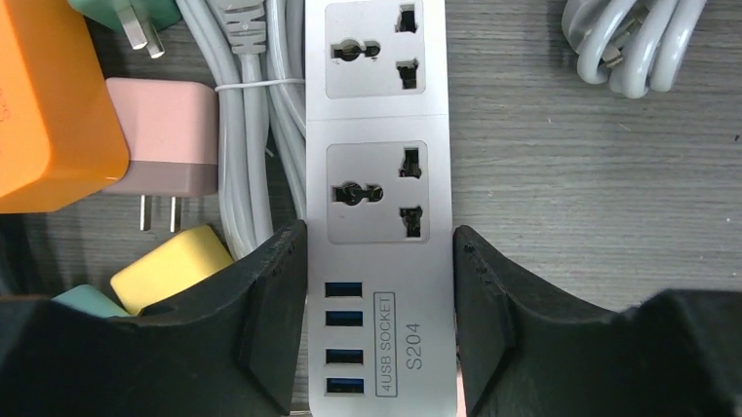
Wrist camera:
(1) How far does the TCP still need to travel forward to reach the level of the plug at (168, 109) (cm)? No need to be exact. Just the number.
Solution: 4
(2) How far must the arm move sideways so the gripper is aligned with the plug at (168, 109) (cm)? No need to be exact. Just the number. Use signs: + is left.
Solution: 8
(3) How much space is there between your fingertips and the white power strip at (380, 270) (cm)? No need to be exact. Just the number.
Solution: 2
